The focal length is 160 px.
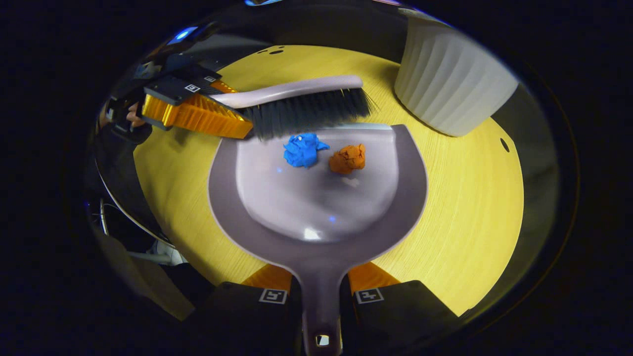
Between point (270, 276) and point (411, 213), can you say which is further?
point (411, 213)

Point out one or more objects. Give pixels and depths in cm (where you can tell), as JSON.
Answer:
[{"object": "yellow desktop", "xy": [469, 207]}, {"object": "dustpan", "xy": [316, 207], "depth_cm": 15.7}]

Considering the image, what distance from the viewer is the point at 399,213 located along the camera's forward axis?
13.2 cm

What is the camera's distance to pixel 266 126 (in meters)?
0.158

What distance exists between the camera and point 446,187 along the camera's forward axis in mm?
164

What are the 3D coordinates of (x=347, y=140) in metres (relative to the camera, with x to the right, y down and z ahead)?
(0.034, -0.054, 0.173)

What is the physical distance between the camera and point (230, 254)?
0.150 meters

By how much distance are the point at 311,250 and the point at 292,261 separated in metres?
0.024

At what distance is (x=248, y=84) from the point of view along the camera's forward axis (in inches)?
11.13

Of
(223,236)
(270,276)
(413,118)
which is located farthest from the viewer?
(413,118)

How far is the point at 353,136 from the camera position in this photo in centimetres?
17.3

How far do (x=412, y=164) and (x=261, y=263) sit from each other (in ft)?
0.665

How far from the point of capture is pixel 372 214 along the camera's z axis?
0.151 metres

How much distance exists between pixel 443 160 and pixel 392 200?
0.127m

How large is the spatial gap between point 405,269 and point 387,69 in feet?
1.623

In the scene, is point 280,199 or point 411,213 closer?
point 411,213

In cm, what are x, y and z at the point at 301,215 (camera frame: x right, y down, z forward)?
(-1.6, 3.8, 15.5)

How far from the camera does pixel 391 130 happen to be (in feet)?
0.544
